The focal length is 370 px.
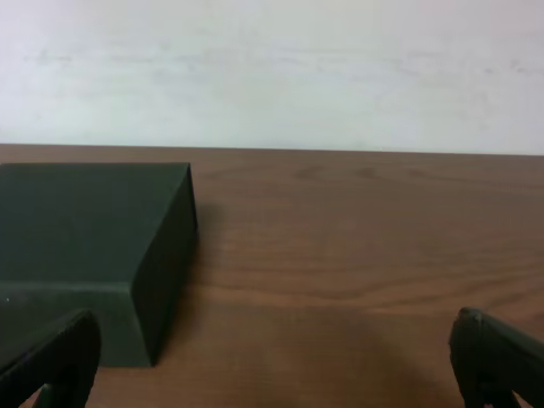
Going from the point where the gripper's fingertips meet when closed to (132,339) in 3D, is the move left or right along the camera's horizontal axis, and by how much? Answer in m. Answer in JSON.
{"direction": "left", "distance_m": 0.096}

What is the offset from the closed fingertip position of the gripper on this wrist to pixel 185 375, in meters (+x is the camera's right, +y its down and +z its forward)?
(-0.062, 0.090, 0.170)

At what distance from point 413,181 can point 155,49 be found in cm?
42.9

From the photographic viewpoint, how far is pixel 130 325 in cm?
24.6

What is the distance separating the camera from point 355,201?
1.543 feet

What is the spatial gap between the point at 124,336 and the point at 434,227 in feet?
1.121

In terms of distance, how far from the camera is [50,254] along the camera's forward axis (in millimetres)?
256

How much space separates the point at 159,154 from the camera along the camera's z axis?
60.1cm

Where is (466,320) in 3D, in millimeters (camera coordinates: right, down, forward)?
(47, 28, 89)

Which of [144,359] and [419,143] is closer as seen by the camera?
[144,359]

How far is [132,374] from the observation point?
0.871 feet

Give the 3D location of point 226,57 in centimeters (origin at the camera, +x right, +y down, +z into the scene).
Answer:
(-7.0, -22.2, 55.4)

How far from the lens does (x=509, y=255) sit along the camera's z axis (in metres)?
0.378

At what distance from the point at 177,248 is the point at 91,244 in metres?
0.079

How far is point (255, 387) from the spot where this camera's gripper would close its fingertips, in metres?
0.188

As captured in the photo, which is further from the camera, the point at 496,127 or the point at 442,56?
the point at 496,127

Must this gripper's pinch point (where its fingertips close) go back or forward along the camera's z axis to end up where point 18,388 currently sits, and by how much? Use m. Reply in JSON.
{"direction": "back", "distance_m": 0.027}

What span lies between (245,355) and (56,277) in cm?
14.4

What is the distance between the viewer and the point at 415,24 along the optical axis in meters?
0.513

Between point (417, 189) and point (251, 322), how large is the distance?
31.0cm

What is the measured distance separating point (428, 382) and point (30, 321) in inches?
10.92

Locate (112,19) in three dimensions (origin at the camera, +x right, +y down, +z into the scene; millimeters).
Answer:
(-237, -274, 540)

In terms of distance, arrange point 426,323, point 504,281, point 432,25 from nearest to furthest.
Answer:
point 426,323, point 504,281, point 432,25

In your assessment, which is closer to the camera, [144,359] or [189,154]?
[144,359]

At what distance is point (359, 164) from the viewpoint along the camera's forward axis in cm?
56.3

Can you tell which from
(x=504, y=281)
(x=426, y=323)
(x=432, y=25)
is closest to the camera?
(x=426, y=323)

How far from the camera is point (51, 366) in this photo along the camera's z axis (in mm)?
77
